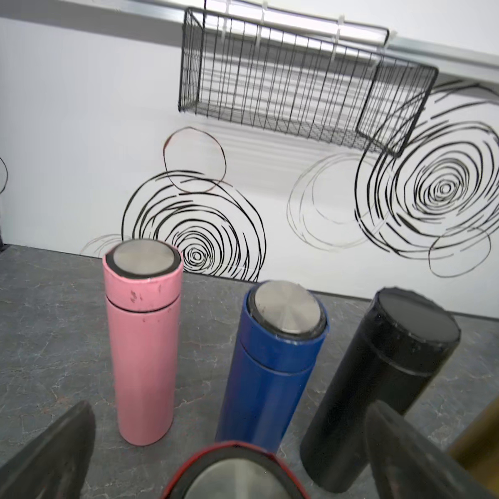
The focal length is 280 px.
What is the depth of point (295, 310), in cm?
20.3
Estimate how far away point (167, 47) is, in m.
0.449
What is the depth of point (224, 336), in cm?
46.6
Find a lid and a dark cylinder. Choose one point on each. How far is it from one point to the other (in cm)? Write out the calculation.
Lid: at (141, 258), depth ≈ 22.7 cm
Dark cylinder: at (404, 342), depth ≈ 20.4 cm
Offset in the image plane ≈ 20.8 cm
Depth offset = 22.7 − 20.4 = 2.3 cm
Total distance = √(offset in the image plane² + depth offset²) = √(20.8² + 2.3²) = 20.9 cm
